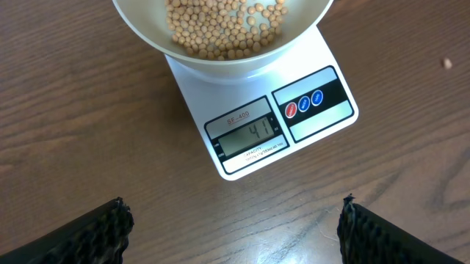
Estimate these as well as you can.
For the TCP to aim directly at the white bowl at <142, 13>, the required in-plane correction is 8 cm to the left and 7 cm up.
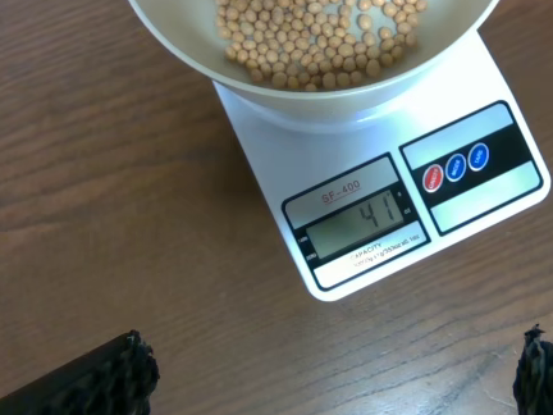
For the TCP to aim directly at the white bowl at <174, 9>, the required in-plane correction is 8 cm to the left and 7 cm up.
